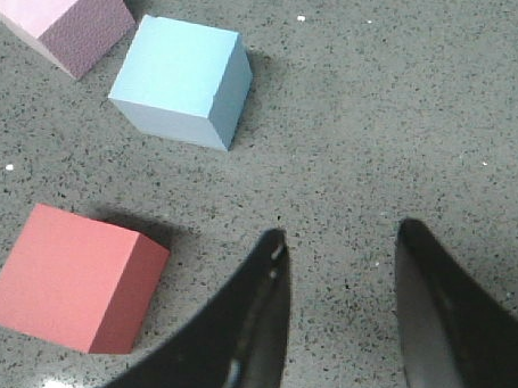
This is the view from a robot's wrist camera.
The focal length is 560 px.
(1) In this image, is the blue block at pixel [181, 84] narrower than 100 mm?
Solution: yes
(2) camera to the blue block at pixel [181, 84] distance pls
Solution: 0.331 m
